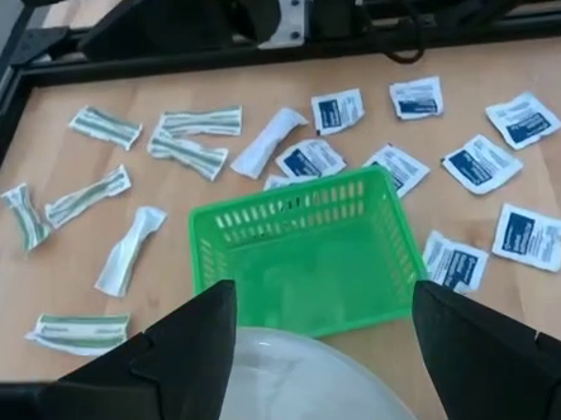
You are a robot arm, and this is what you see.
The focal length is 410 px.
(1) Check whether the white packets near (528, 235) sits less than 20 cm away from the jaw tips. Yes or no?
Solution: no
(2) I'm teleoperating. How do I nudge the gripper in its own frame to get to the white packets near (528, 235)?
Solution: 7.0 in right; 2.4 in down; 7.7 in forward
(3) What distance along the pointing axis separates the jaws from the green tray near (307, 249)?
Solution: approx. 8.4 in
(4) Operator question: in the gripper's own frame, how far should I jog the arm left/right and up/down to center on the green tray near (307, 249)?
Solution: 0.3 in right; 3.2 in down
